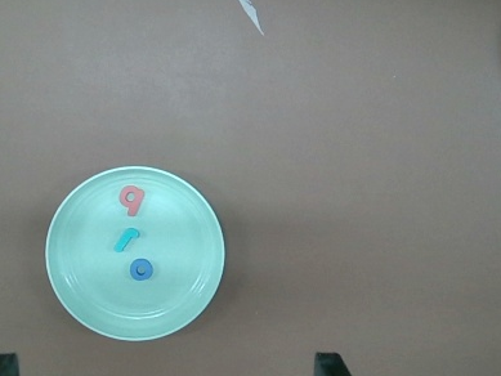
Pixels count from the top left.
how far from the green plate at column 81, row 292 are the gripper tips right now Around 17.0 inches.
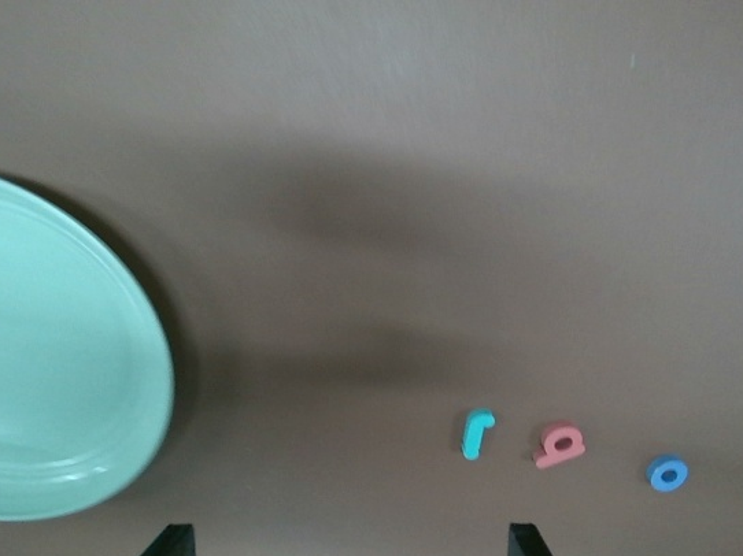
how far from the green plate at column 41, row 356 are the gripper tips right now Around 8.8 inches.
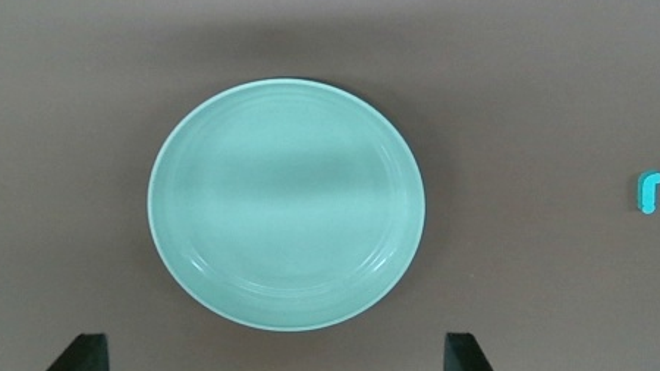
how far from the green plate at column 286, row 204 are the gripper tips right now Around 10.4 inches.
